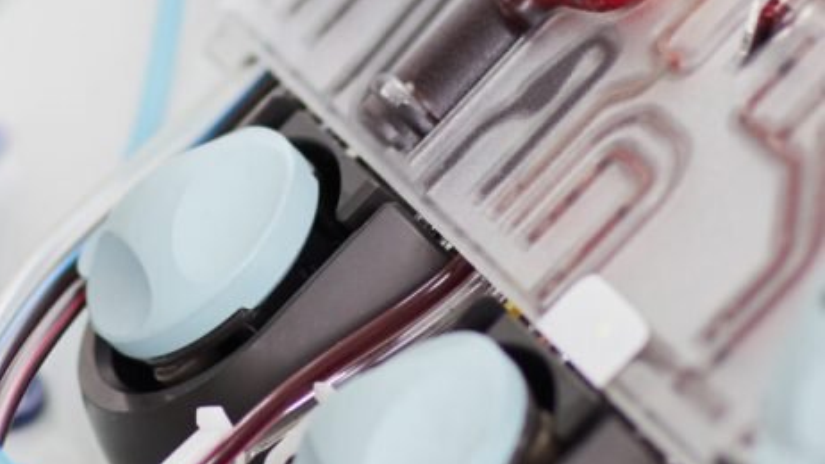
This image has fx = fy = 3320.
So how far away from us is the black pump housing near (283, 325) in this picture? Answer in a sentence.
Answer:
Its depth is about 67.5 cm.
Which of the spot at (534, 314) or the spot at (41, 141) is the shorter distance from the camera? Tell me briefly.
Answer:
Looks like the spot at (534, 314).
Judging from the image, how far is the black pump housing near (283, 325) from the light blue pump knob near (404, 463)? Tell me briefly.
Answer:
~6.3 cm
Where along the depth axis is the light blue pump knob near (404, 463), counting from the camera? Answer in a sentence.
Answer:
The depth is 61.9 cm.
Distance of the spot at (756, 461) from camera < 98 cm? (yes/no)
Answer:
Yes.
